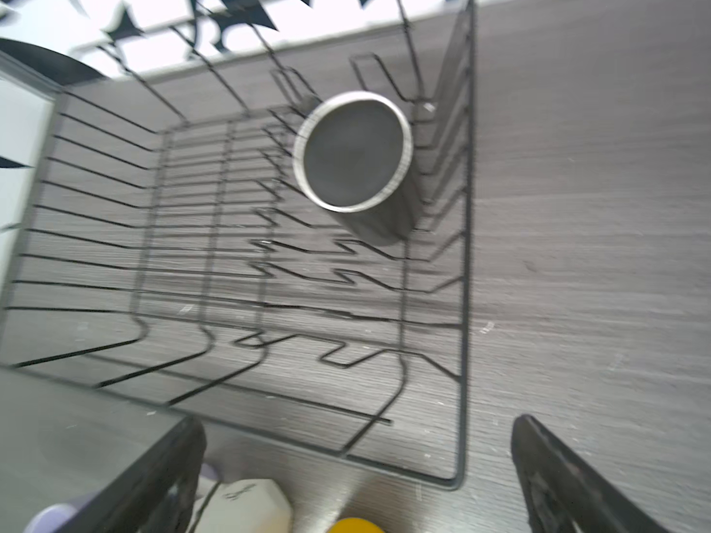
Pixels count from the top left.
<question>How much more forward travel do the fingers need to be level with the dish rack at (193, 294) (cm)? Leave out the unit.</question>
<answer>26.1</answer>
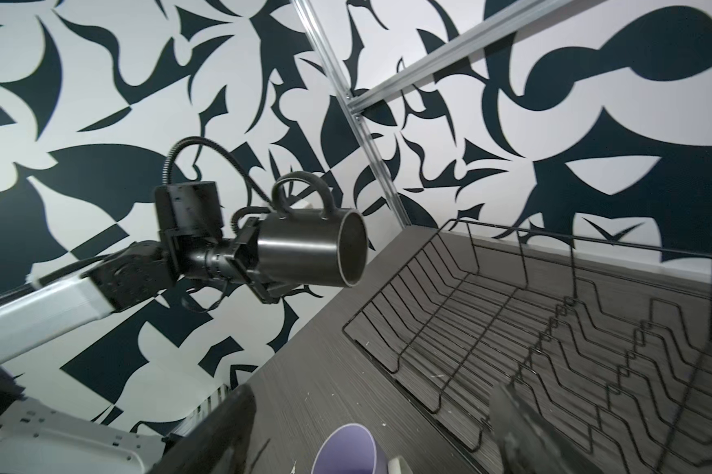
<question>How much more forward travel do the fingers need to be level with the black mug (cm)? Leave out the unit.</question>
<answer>18.2</answer>
